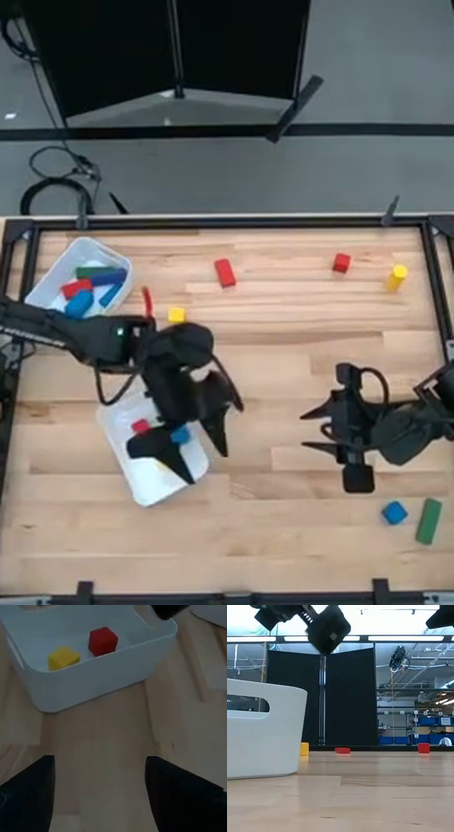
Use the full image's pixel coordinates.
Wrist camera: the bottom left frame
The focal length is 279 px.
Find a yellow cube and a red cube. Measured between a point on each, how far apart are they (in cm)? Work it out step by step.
Yellow cube: pixel (62, 657), depth: about 34.3 cm
Red cube: pixel (101, 640), depth: about 38.4 cm
Gap across the image: about 6.1 cm
Depth gap = 38.4 - 34.3 = 4.1 cm
Straight-line distance = sqrt(gap across the image^2 + depth gap^2) = sqrt(6.1^2 + 4.1^2) = 7.3 cm
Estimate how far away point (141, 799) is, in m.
0.29
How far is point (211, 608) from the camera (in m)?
0.47
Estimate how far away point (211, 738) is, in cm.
34.7
